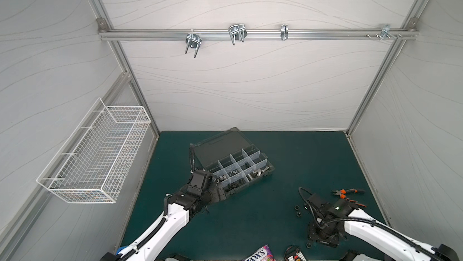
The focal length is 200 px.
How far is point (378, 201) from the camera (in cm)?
101.3
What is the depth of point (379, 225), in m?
0.506
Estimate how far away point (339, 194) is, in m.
0.967
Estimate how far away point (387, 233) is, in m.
0.494
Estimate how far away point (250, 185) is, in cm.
99.7
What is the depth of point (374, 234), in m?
0.503
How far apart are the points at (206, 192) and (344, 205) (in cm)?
44.7
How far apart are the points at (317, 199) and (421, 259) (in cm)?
28.5
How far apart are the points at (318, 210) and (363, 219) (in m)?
0.138
